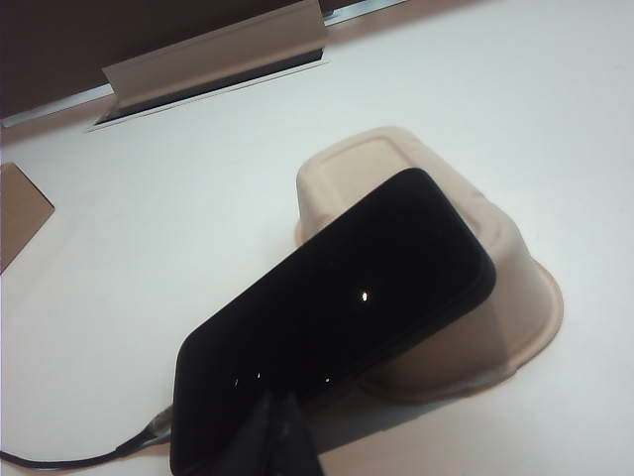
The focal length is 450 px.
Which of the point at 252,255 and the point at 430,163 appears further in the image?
the point at 252,255

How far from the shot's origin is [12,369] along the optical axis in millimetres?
319

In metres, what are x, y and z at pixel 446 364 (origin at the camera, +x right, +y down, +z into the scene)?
(0.055, 0.056, 0.200)

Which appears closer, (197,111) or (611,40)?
(611,40)

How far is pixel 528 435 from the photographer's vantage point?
0.596ft

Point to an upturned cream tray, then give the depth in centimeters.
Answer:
(497, 322), 19.7 centimeters

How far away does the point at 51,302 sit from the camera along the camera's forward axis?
368 mm

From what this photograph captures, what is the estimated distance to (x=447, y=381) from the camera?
0.204m

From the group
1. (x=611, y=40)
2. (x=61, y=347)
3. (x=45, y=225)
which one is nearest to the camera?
(x=61, y=347)

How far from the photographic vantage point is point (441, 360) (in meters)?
0.198

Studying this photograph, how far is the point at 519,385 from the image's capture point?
0.198m

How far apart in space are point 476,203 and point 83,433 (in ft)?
0.812

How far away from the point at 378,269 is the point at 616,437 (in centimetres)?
11.0

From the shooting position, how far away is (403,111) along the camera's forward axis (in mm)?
421

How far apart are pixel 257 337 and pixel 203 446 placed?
5.0cm

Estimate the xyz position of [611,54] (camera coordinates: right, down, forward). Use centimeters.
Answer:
(24.3, -15.3, 37.9)

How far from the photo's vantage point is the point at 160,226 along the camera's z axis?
404mm

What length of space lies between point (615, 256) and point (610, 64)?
0.220 meters
